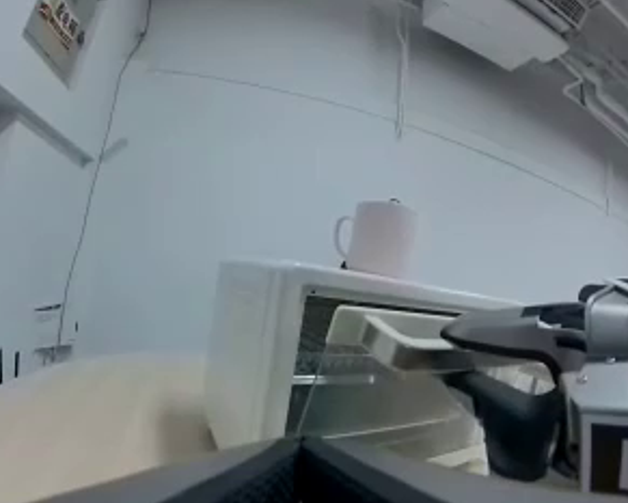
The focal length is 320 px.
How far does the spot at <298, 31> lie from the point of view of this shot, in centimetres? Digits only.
196.0
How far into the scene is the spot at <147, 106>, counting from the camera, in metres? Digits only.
1.689
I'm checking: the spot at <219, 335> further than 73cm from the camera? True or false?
False.
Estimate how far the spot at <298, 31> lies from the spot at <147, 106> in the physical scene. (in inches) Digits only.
42.6
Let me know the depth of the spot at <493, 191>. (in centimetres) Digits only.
229.3
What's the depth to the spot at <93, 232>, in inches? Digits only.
61.7
